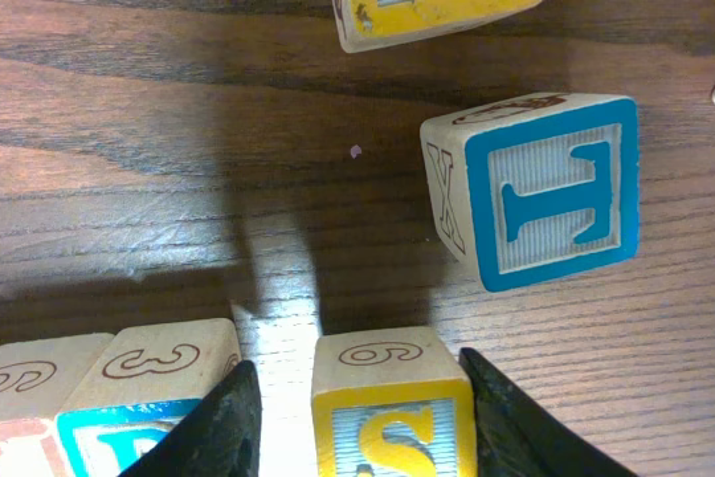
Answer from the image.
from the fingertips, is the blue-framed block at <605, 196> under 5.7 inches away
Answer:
yep
